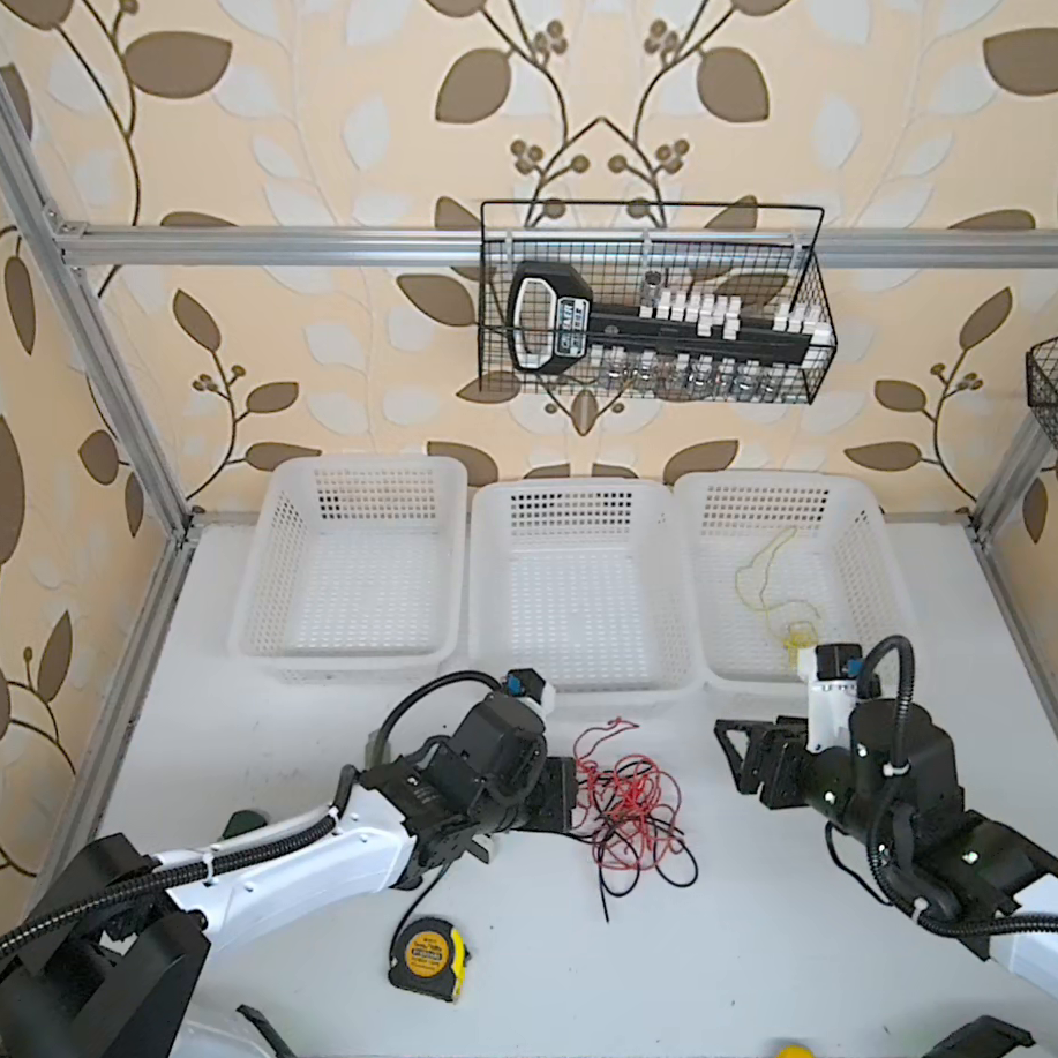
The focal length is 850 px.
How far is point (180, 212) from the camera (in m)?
0.93
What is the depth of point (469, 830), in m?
0.64
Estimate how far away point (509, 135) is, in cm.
85.9
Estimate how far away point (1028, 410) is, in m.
0.90
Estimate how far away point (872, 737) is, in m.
0.61
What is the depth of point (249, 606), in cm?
100.3
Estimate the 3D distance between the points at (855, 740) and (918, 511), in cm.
75.2
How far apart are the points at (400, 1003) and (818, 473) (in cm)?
85.2
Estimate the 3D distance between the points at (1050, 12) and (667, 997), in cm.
98.1
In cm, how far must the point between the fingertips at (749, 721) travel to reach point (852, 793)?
17.6
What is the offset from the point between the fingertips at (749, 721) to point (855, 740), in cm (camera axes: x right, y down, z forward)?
2.4, -1.4, -20.1
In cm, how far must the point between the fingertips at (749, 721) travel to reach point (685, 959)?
24.9
